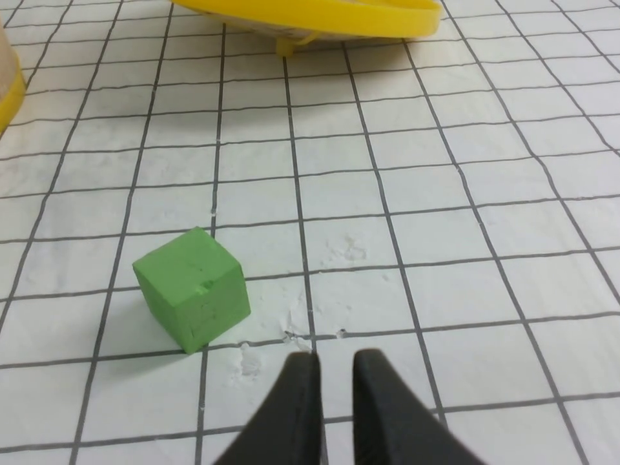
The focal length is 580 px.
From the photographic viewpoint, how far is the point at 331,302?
0.282 m

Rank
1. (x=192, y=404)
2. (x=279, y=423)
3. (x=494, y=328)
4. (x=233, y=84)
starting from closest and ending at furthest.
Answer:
(x=279, y=423), (x=192, y=404), (x=494, y=328), (x=233, y=84)

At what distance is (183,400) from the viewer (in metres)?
0.247

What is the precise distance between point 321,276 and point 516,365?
100 mm

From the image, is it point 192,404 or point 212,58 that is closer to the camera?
point 192,404

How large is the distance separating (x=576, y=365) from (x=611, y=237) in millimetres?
89

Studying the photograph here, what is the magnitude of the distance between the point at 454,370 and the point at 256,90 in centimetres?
27.0

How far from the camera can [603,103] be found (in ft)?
1.328

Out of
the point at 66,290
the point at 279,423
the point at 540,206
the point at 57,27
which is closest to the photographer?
the point at 279,423

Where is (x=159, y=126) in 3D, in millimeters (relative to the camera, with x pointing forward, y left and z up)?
(406, 103, 73)

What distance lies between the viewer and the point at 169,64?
0.473 metres

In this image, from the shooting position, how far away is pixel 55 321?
28.1 cm

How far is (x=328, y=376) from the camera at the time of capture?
0.829 ft

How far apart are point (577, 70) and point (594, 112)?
6.0cm

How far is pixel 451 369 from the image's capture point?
0.252 metres

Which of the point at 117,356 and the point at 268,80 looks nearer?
the point at 117,356

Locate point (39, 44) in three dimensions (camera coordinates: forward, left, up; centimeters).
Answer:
(50.8, 23.2, 16.1)

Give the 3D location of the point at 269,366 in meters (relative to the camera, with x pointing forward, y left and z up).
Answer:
(0.257, 0.018, -0.059)

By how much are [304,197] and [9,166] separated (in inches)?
7.56

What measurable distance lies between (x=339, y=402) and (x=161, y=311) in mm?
87

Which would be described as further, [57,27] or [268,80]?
[57,27]

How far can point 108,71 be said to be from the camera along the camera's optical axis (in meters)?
0.467

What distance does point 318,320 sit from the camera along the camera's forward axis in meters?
0.275
